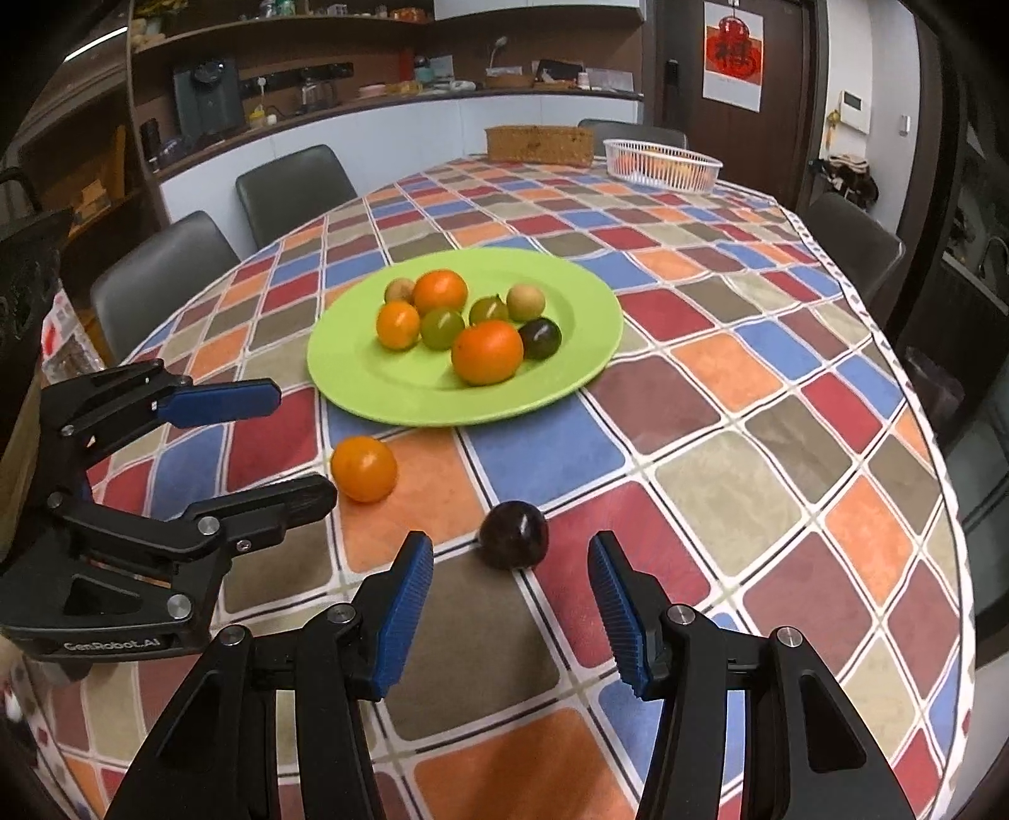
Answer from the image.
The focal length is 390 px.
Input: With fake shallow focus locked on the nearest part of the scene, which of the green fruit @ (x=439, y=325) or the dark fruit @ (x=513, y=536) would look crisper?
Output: the dark fruit
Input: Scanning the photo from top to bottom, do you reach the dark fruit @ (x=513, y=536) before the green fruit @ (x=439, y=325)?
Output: no
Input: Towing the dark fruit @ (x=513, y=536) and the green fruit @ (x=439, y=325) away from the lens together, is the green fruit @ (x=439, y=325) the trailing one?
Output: no
